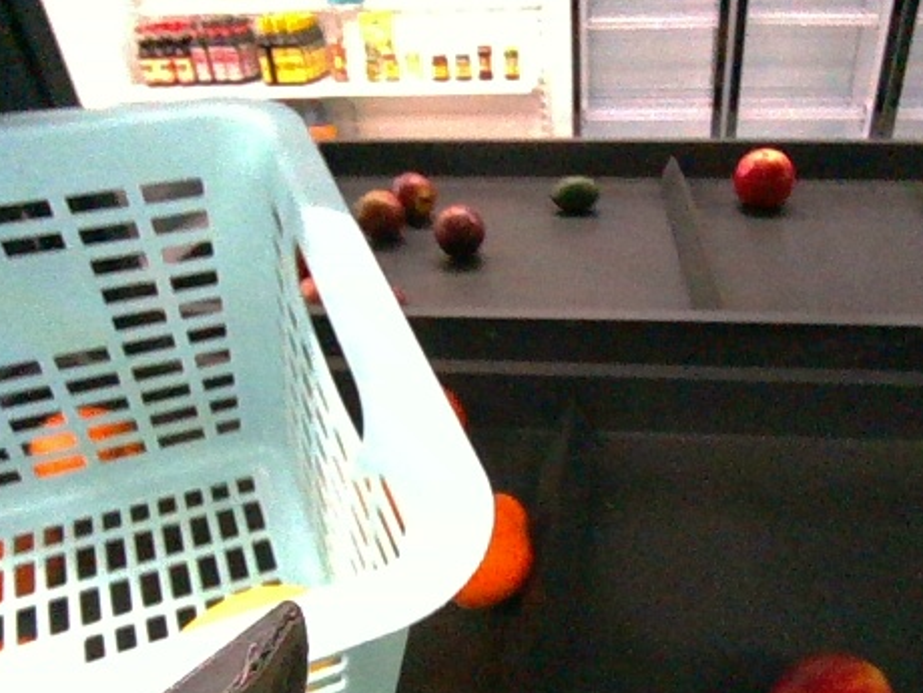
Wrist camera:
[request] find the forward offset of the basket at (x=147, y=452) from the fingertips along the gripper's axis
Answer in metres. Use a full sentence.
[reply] The gripper's remaining advance to be level with the basket at (x=147, y=452) is 0.300 m.
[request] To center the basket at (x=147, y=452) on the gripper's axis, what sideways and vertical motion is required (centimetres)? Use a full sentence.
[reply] To line the gripper up with the basket at (x=147, y=452) in its own frame, it should move 23.9 cm to the left and 14.5 cm down.
